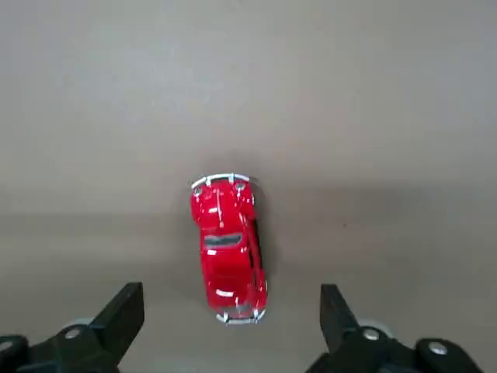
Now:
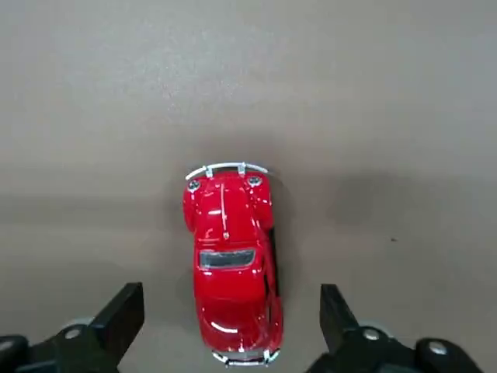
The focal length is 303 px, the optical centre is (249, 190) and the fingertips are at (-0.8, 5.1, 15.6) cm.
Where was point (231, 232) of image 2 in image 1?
[225, 223]
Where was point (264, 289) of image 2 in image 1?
[249, 262]
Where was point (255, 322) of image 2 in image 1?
[244, 286]
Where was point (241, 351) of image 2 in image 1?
[235, 308]
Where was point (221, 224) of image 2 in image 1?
[218, 218]
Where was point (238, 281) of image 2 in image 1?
[230, 256]
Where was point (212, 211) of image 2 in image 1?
[211, 209]
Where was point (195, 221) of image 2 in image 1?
[199, 217]
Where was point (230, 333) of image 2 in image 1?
[227, 296]
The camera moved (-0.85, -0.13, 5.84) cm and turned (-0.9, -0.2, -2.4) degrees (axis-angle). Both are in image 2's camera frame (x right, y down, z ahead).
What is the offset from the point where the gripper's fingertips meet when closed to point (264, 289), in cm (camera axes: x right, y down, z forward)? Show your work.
Same point in image 1: (249, 262)
Lens distortion: small
Without the rotation = (249, 262) rotated by (0.9, 0.2, 2.4) degrees = (247, 257)
Parallax in y = 257 - 289 = -32 px
Pixels from centre = 257 - 190 = 67 px
Depth = (focal length × move down - pixels from centre × move ahead) / parallax = (303 × (-0.13) - 67 × 5.84) / (-32) = (-39.39 - 391.28) / (-32) = -430.67 / (-32) = 13.5 cm
Right of the camera = (x - centre x) × depth / focal length = (264 - 249) × 13.5 / 303 = 0.7 cm
Down from the camera = (y - centre y) × depth / focal length = (289 - 190) × 13.5 / 303 = 4.4 cm
Offset = (right, down, depth) - fingertips = (0.7, 4.4, 13.5) - (-0.8, 5.1, 15.6) = (1.5, -0.7, -2.1) cm
Would closing now pinch that exact spot? yes
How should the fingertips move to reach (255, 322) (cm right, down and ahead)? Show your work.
Same point in image 1: (244, 286)
Lens distortion: small
Without the rotation = (244, 286) rotated by (0.9, 0.2, 2.4) degrees = (241, 281)
Parallax in y = 281 - 322 = -41 px
Pixels from centre = 281 - 190 = 91 px
Depth = (focal length × move down - pixels from centre × move ahead) / parallax = (303 × (-0.13) - 91 × 5.84) / (-41) = (-39.39 - 531.44) / (-41) = -570.83 / (-41) = 13.9 cm
Right of the camera = (x - centre x) × depth / focal length = (255 - 249) × 13.9 / 303 = 0.3 cm
Down from the camera = (y - centre y) × depth / focal length = (322 - 190) × 13.9 / 303 = 6.1 cm
Offset = (right, down, depth) - fingertips = (0.3, 6.1, 13.9) - (-0.8, 5.1, 15.6) = (1.1, 1.0, -1.7) cm
Would closing now pinch that exact spot? yes
